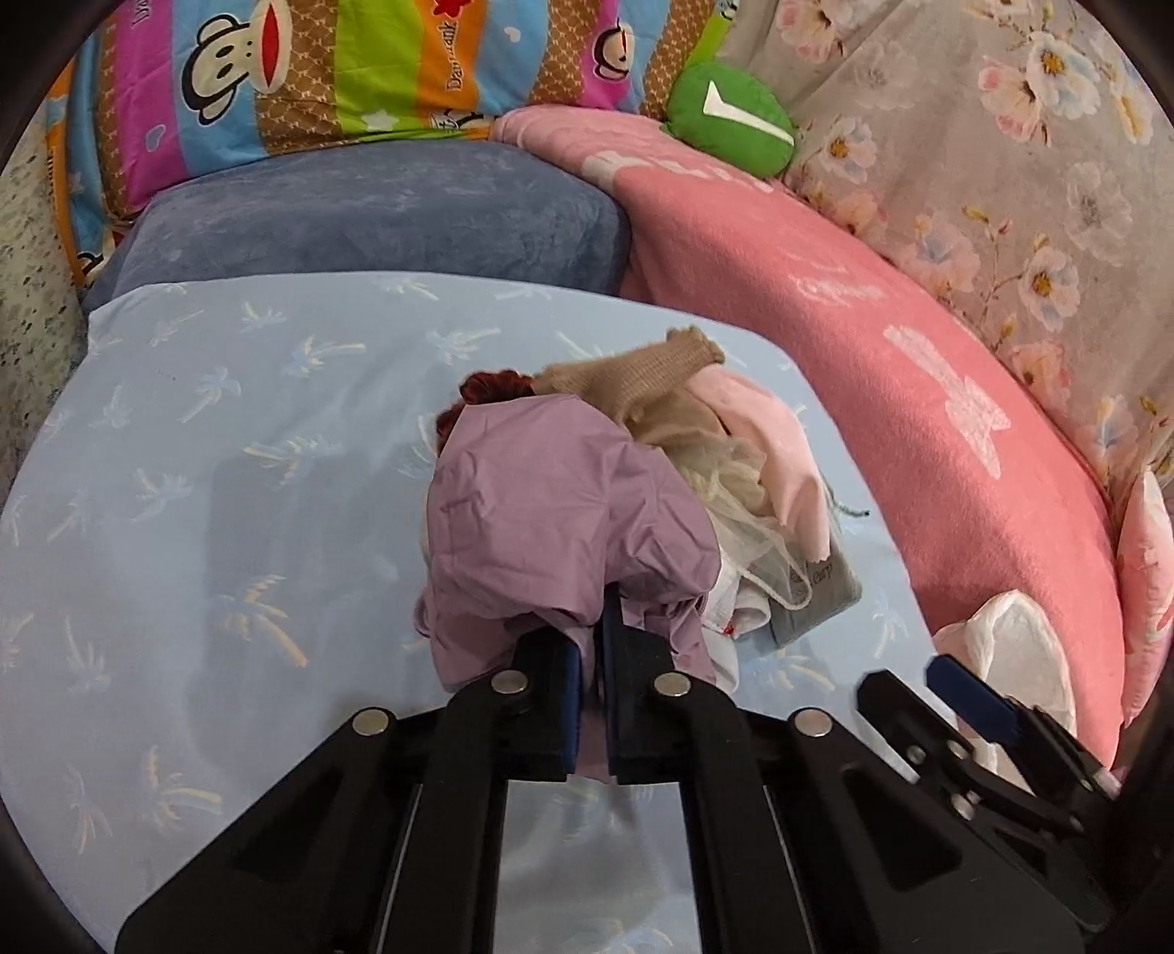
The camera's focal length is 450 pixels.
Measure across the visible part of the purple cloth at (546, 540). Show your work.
True size ~ 7.3 cm
Edge pixels: (428, 544), (714, 536)
Apparent size = sqrt((714 - 428)**2 + (544 - 536)**2) = 286 px
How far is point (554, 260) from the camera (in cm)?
58.1
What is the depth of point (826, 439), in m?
0.336
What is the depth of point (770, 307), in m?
0.453
